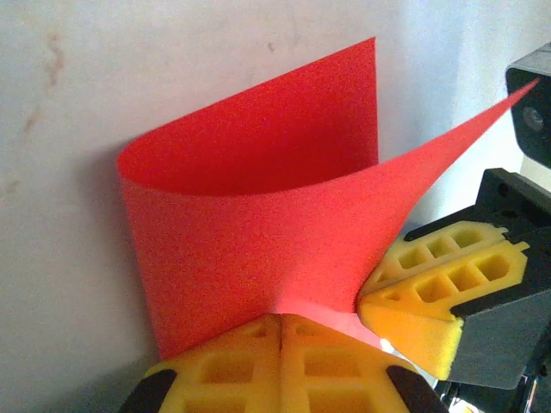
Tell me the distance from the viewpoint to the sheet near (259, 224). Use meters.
0.08 m.
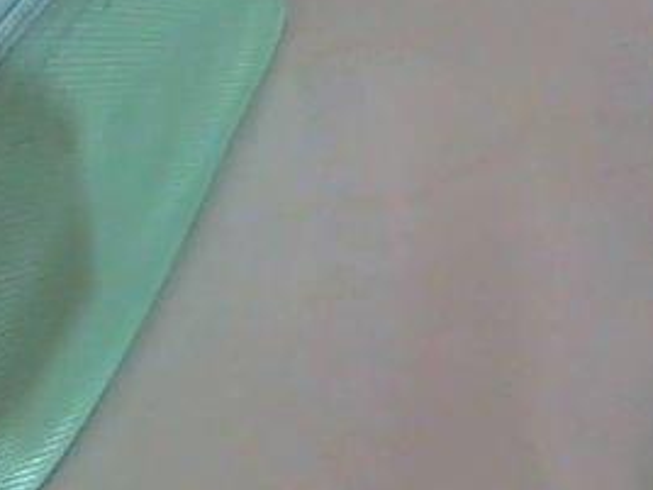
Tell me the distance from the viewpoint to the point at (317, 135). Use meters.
0.26 m.
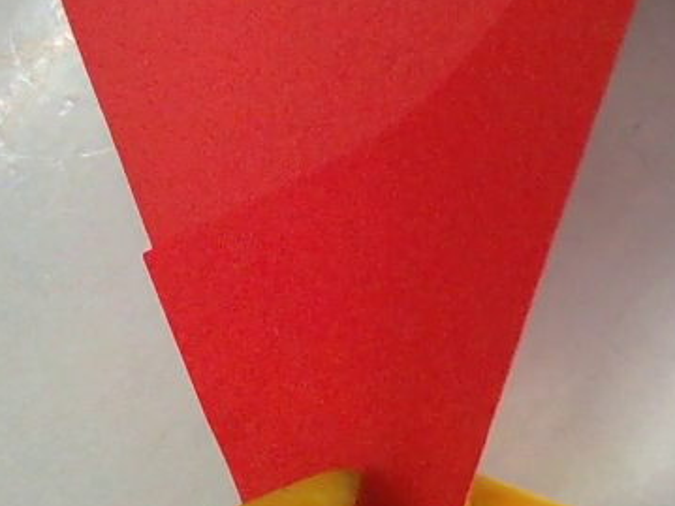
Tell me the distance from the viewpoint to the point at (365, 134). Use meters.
0.10 m.
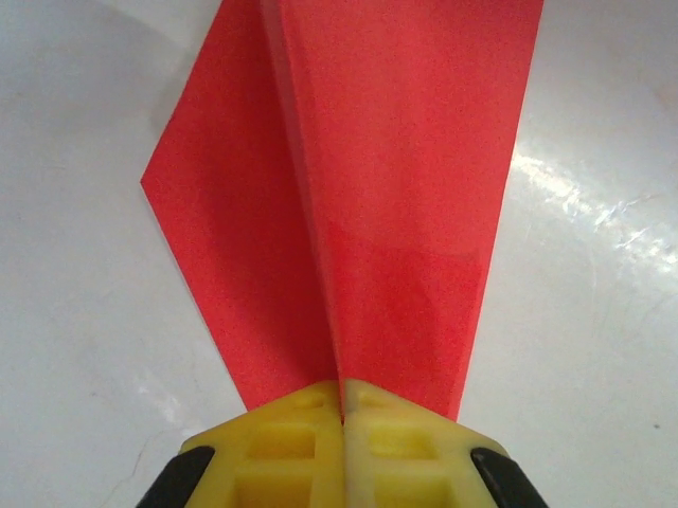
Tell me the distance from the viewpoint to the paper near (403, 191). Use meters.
0.11 m.
